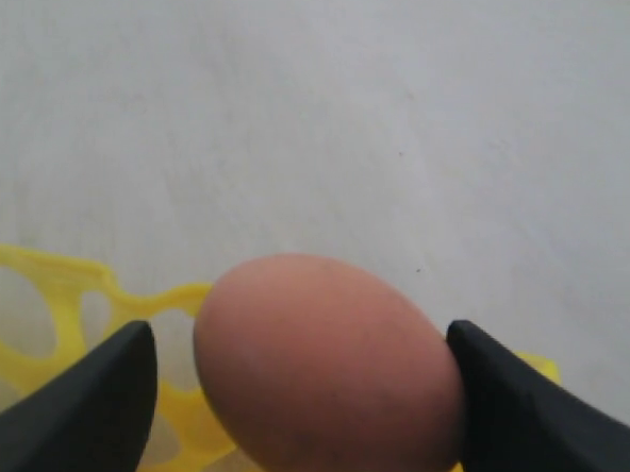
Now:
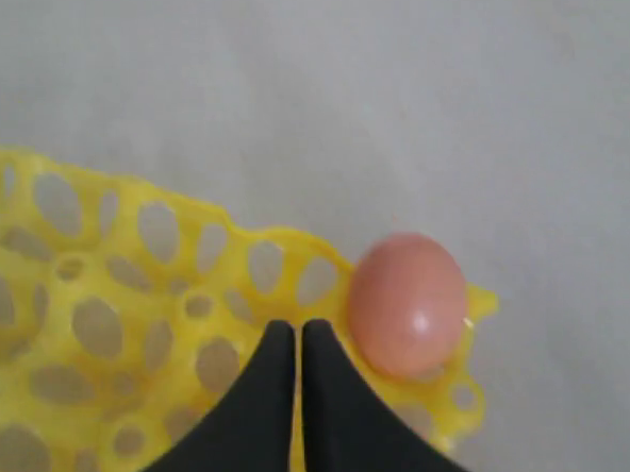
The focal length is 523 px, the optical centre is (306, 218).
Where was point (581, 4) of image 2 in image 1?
out of view
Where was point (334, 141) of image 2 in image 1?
[316, 142]
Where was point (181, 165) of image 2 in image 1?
[112, 193]
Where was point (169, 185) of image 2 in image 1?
[94, 222]
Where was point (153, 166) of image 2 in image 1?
[75, 198]
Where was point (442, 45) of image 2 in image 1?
[452, 6]
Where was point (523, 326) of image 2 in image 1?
[610, 391]
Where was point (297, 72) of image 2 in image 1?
[267, 60]
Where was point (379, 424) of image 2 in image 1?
on the gripper
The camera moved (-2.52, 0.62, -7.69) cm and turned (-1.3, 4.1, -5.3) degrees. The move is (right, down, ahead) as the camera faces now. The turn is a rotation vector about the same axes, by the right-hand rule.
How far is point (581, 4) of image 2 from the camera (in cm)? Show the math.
Match in image 1: out of view, so can't triangulate
Depth by eye ≈ 40.1 cm
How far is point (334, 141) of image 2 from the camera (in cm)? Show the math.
Match in image 1: (316, 142)
Lens distortion: small
Without the rotation = (316, 142) rotated by (1.3, -4.1, 5.3) degrees = (286, 129)
Disparity in x = 286 - 334 = -48 px
Pixels from centre = 286 - 306 = -20 px
Depth = (focal length · move right - pixels from centre · move ahead) / disparity = (523 · (-2.52) - (-20) · (-7.69)) / (-48) = (-1317.96 - 153.8) / (-48) = -1471.76 / (-48) = 30.7 cm
